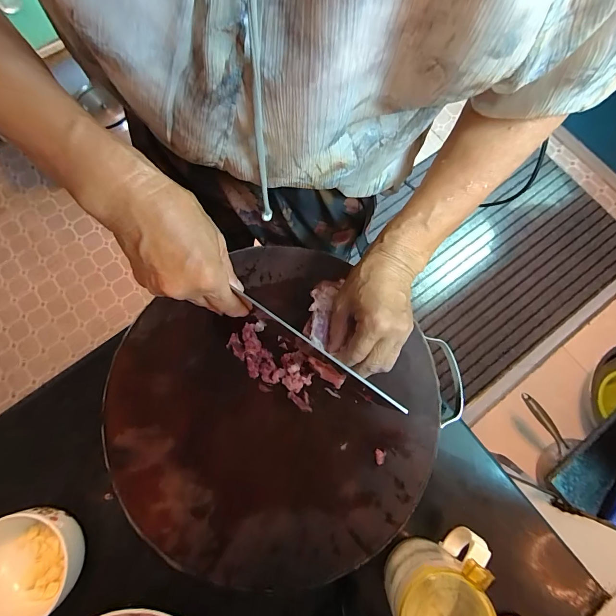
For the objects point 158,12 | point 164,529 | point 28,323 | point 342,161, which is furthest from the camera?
point 28,323

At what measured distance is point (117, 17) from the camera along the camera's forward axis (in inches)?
6.76

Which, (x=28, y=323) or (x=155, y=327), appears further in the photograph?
(x=28, y=323)

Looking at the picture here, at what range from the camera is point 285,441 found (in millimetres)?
371

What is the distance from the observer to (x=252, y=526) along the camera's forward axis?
353mm

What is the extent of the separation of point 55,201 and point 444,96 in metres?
1.608

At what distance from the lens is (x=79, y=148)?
224mm

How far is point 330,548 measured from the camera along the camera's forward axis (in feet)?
1.153

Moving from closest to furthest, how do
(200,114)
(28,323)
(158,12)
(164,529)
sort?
(158,12) < (200,114) < (164,529) < (28,323)

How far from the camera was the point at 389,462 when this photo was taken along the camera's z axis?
1.212 ft

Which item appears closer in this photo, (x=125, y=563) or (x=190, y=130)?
(x=190, y=130)

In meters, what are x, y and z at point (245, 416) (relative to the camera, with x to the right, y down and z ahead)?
(-0.069, 0.121, 0.383)

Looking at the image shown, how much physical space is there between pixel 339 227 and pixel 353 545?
0.350 meters

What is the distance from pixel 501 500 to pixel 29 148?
0.546m

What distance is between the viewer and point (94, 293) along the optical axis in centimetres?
127.6

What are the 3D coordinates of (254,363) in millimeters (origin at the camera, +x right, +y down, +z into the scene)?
(-60, 62, 386)

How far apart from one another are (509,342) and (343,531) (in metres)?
1.101

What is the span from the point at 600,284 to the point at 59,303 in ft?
6.518

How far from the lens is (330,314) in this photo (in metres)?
0.368

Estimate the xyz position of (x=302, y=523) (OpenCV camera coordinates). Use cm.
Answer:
(-0.5, 21.9, 35.0)

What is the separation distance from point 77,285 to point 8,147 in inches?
26.67

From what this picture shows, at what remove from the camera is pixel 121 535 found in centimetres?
39.5

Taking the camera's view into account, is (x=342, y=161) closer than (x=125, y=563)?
Yes
